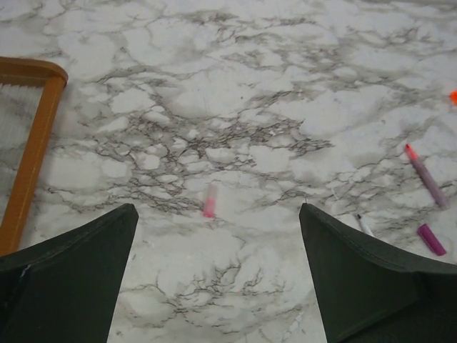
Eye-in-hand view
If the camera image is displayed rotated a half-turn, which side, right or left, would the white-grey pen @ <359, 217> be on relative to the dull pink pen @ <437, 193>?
Right.

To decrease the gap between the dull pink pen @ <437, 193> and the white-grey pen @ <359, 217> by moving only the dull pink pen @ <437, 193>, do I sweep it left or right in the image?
Left.

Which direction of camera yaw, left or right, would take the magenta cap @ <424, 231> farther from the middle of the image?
Left.

